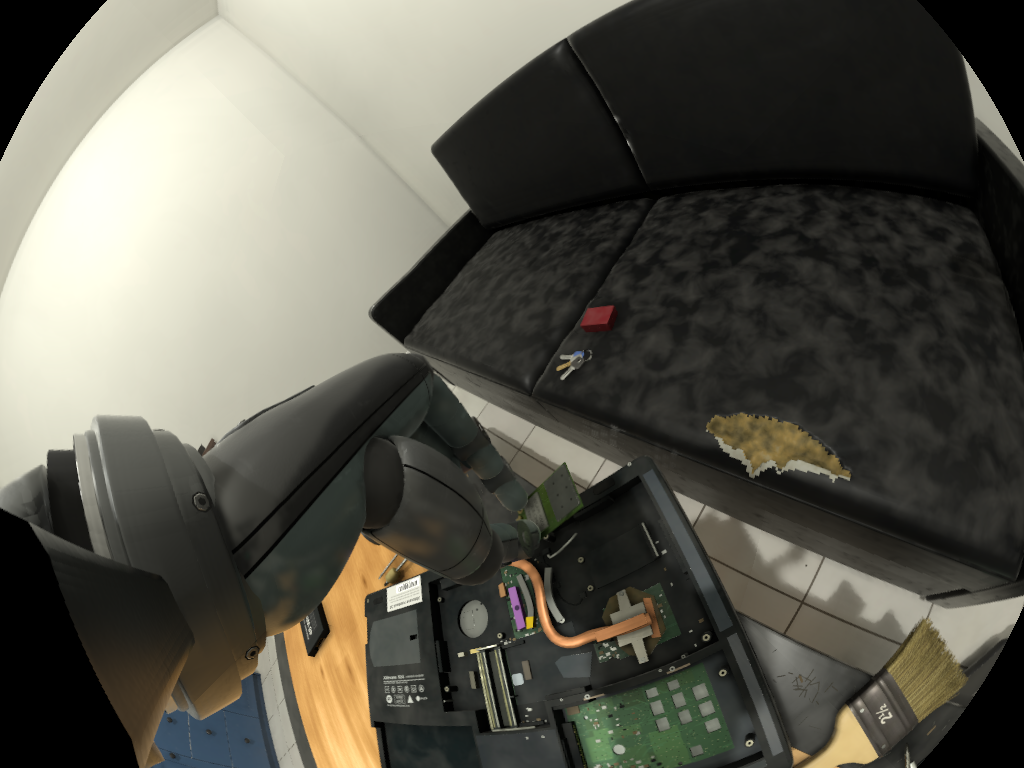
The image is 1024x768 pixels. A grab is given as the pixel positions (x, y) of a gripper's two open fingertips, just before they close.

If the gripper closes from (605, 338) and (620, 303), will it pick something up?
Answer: Yes

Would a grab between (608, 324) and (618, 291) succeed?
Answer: No

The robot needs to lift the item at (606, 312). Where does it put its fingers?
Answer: [[578, 330], [621, 319]]

